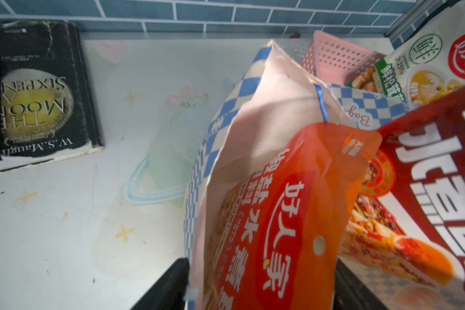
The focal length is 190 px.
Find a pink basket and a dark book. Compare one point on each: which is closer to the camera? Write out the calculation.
Pink basket: pixel (335, 59), depth ≈ 46.9 cm
Dark book: pixel (45, 118), depth ≈ 27.4 cm
Depths: 27.4 < 46.9
Closer: dark book
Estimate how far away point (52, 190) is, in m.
0.270
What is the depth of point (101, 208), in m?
0.282
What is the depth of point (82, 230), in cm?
26.9
